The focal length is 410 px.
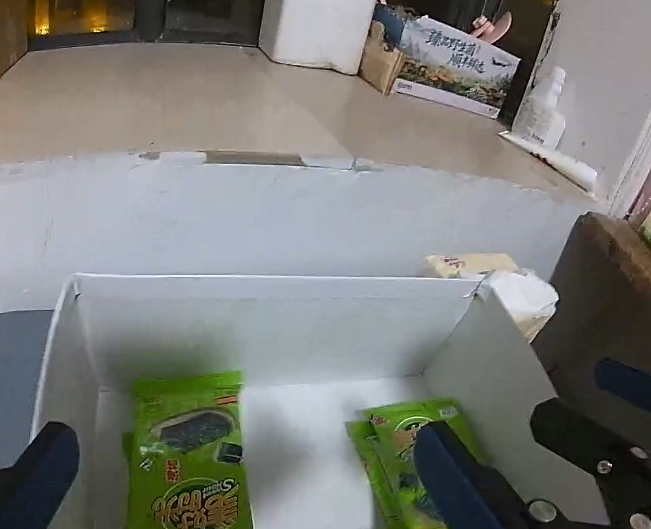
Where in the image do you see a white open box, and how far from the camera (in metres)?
(257, 306), 0.245 metres

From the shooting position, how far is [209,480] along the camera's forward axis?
209 millimetres

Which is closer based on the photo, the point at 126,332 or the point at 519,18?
the point at 126,332

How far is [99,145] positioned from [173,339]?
7.20 inches

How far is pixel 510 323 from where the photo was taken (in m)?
0.270

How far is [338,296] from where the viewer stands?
0.852 feet

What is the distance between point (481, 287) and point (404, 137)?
10.24 inches

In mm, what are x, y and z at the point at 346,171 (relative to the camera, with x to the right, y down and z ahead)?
(21, -88, 381)

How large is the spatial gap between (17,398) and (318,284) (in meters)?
0.244

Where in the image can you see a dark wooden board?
[615, 299]

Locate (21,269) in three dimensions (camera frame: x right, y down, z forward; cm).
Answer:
(-27.6, -0.2, 29.8)

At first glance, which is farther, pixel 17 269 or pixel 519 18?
pixel 519 18

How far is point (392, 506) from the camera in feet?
0.788

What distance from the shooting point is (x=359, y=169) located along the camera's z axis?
1.267 ft

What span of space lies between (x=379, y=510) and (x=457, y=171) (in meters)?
0.357

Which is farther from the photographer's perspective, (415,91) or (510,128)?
(510,128)

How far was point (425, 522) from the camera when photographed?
224 mm

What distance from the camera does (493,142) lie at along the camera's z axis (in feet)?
2.052

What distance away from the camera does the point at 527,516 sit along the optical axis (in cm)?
6.6
